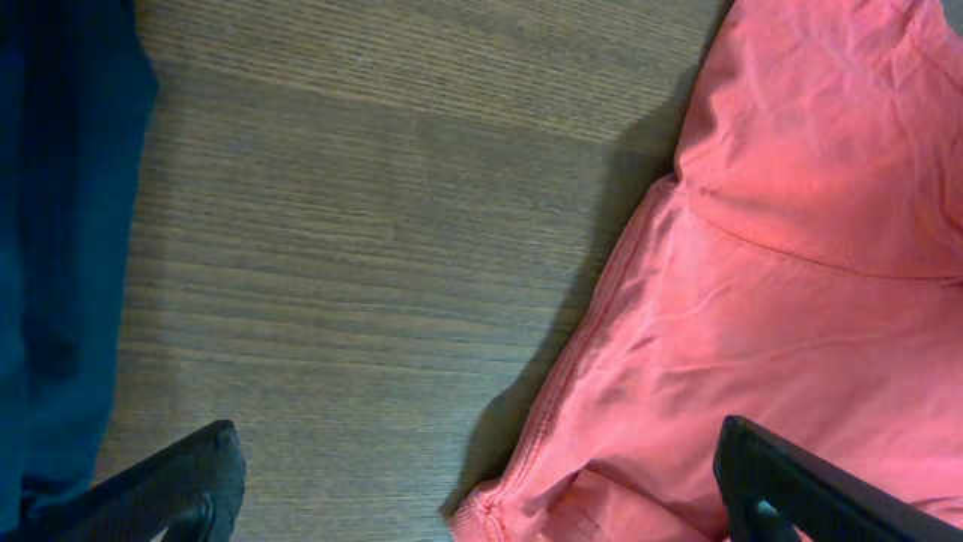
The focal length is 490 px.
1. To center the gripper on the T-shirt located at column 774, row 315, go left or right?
right
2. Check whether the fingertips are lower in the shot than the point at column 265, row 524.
no
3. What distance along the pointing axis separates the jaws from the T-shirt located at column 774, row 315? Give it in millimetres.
roughly 140 millimeters
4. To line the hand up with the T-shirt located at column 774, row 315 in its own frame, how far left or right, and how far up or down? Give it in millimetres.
right 148 millimeters / down 56 millimeters
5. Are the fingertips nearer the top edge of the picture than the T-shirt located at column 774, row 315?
no
